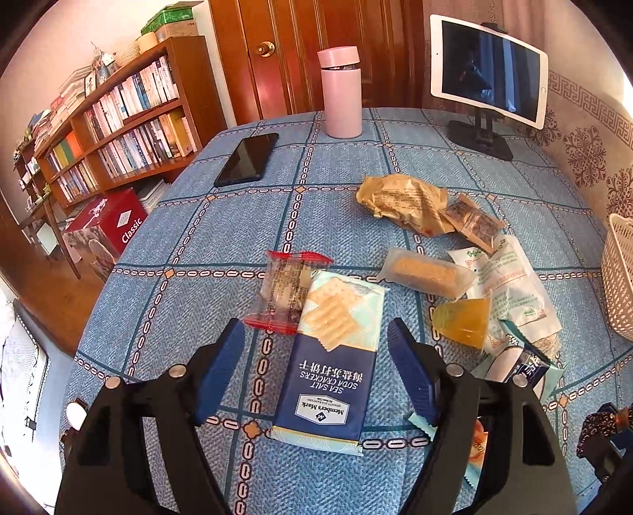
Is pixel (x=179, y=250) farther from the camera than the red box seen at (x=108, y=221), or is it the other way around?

red box seen at (x=108, y=221)

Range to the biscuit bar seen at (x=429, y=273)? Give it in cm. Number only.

17.0

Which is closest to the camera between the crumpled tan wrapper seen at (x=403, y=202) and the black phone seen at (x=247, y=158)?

crumpled tan wrapper

